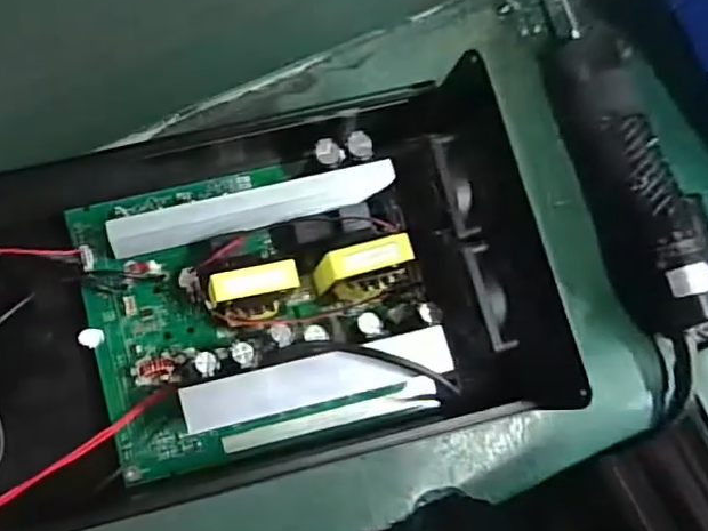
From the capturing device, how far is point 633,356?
1.459 ft

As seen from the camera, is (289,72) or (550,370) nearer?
(550,370)

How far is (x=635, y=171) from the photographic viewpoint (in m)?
0.446

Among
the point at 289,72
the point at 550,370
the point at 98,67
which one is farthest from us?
the point at 98,67

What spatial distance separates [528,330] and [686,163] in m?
0.218

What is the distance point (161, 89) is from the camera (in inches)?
21.87

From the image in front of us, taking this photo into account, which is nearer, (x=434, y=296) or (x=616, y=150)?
(x=434, y=296)

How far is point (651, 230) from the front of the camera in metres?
0.438

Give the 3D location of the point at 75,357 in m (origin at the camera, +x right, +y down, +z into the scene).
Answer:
(-0.165, 0.054, 0.351)

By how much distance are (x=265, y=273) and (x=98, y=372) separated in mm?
113

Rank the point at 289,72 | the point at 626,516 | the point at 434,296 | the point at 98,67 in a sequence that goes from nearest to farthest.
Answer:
the point at 434,296, the point at 289,72, the point at 98,67, the point at 626,516

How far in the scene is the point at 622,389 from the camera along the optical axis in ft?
1.447

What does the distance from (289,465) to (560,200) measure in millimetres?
250

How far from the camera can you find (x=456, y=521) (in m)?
1.157

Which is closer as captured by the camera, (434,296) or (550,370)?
(550,370)

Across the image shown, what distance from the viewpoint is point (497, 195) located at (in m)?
0.347

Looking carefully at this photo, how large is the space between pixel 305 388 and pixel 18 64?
38.3cm

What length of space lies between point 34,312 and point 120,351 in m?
0.060

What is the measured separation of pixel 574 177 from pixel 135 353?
1.012 feet

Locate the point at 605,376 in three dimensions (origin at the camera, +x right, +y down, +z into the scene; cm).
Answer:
(14.9, 7.1, 44.1)

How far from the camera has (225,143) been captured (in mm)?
380

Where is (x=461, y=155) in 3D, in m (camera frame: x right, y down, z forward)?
(0.050, -0.055, 0.357)

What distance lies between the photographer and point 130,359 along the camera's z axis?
0.346 meters
